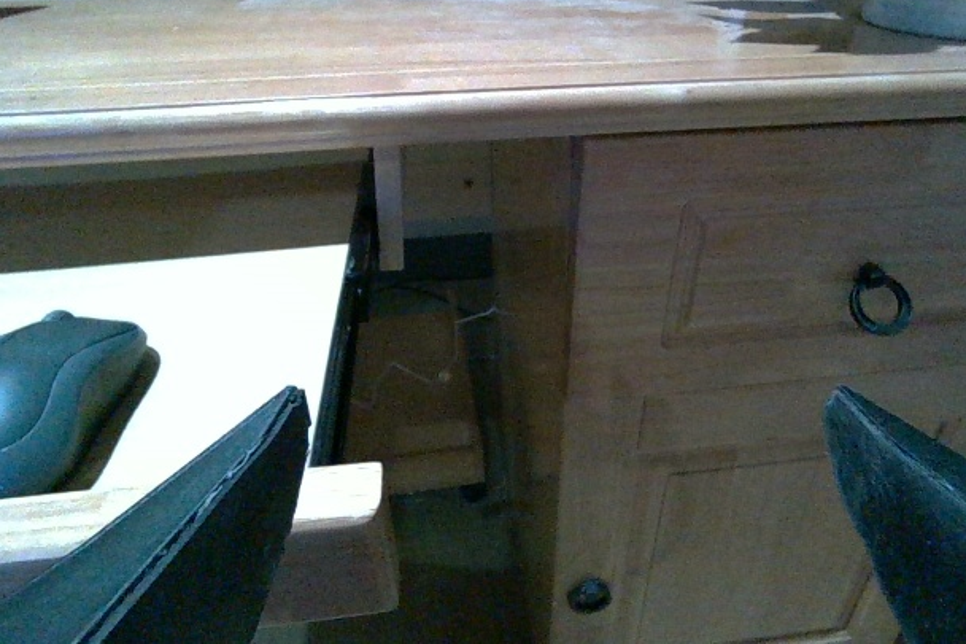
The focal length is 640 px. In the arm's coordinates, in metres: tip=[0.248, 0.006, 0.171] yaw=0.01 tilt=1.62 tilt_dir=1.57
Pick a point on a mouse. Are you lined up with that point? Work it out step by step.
Mouse: pixel (56, 390)
Spot straight below the gripper: (557, 491)
Error right in the image ~ -0.158 m
Error up in the image ~ 0.086 m
Image right, in the arm's axes = (cos(yaw), sin(yaw)) = (cos(0.01), sin(0.01)) = (1.000, 0.010)
Image up, in the arm's axes = (-sin(yaw), cos(yaw)) = (-0.010, 1.000)
Move = error right * image right + error up * image up = -0.158 * (1.000, 0.010) + 0.086 * (-0.010, 1.000) = (-0.159, 0.084) m
New position = tip + move = (0.248, 0.006) + (-0.159, 0.084) = (0.089, 0.090) m
Distance to move = sqrt((-0.159)**2 + 0.084**2) = 0.180 m
Lined up (within 0.02 m)? 0.180 >= 0.02, so no
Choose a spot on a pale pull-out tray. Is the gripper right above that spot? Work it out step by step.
Pale pull-out tray: pixel (208, 342)
Spot straight below the gripper: (557, 491)
Error right in the image ~ -0.138 m
Error up in the image ~ 0.144 m
Image right, in the arm's axes = (cos(yaw), sin(yaw)) = (cos(0.01), sin(0.01)) = (1.000, 0.010)
Image up, in the arm's axes = (-sin(yaw), cos(yaw)) = (-0.010, 1.000)
Move = error right * image right + error up * image up = -0.138 * (1.000, 0.010) + 0.144 * (-0.010, 1.000) = (-0.139, 0.143) m
New position = tip + move = (0.248, 0.006) + (-0.139, 0.143) = (0.109, 0.149) m
Distance to move = sqrt((-0.139)**2 + 0.143**2) = 0.199 m
Lined up (within 0.02 m)? 0.199 >= 0.02, so no
